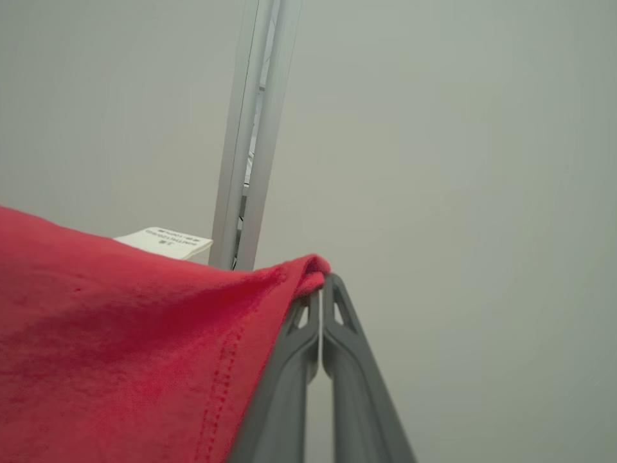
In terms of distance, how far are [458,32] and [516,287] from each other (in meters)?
0.36

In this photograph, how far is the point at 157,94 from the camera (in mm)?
508

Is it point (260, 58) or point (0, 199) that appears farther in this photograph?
point (0, 199)

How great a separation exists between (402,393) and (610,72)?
0.53 meters

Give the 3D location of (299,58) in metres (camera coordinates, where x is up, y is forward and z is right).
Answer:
(0.240, 0.459, -0.013)

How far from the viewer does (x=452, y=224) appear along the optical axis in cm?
45.3

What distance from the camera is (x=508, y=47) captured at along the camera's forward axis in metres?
0.41

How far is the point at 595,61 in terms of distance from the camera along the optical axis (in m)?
0.39

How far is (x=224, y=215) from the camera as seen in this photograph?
0.52 metres

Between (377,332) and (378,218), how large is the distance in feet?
0.59

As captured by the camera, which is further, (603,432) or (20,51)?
(20,51)

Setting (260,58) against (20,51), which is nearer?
(260,58)

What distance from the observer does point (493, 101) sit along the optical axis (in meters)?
0.42

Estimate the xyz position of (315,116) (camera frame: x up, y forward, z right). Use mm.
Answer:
(165, 468, 10)

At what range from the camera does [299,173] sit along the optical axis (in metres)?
0.49

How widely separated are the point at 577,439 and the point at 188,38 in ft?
2.81

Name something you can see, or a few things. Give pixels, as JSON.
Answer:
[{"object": "red hem", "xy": [265, 302]}]

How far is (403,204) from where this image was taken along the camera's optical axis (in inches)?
18.21
